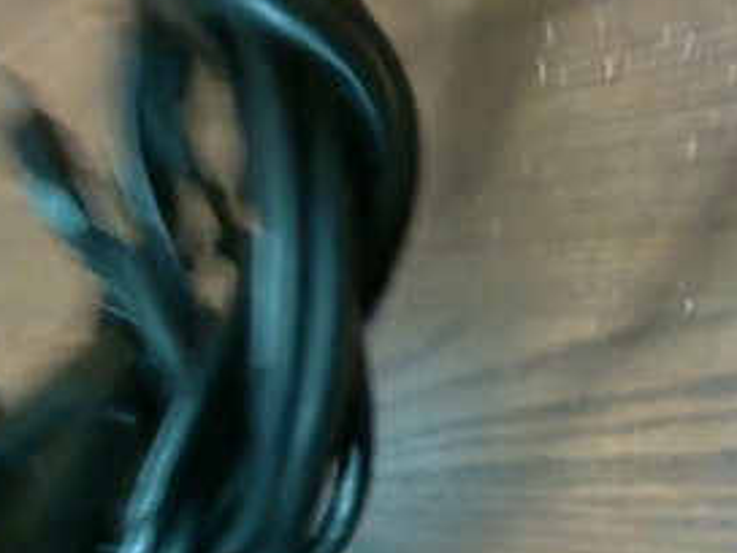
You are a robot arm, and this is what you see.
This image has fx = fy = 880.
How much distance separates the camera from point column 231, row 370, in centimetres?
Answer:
around 13.2 cm
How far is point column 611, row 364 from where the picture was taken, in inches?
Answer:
around 10.1 in
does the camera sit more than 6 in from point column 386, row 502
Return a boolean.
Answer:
true
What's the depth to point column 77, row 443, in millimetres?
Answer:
around 160 mm
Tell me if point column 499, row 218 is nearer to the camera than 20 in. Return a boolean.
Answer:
true
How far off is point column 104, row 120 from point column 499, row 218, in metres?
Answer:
around 0.239 m
